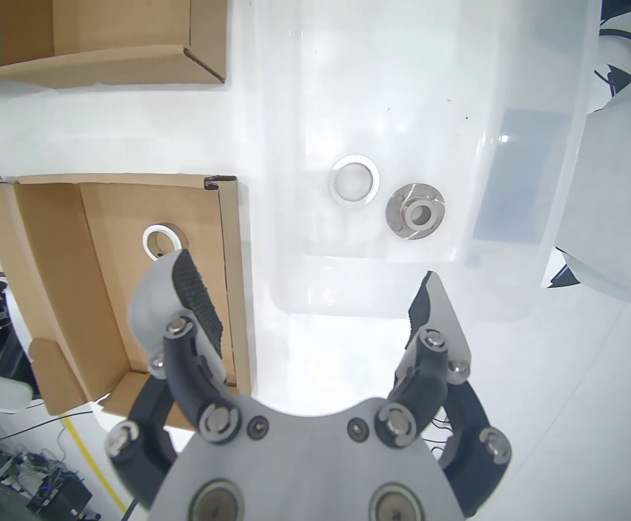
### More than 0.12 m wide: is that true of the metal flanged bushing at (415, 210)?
No.

